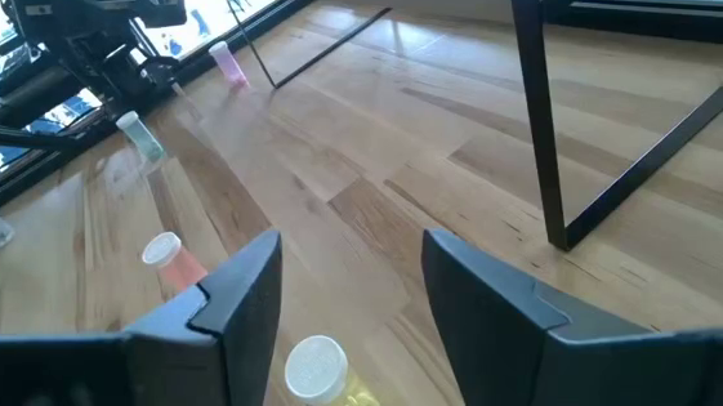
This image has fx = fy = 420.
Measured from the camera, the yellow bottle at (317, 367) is 170 millimeters away.
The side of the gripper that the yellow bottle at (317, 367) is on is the left.
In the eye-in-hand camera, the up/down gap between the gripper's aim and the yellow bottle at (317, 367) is 77 millimeters down.
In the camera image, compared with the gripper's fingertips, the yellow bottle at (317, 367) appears lower.
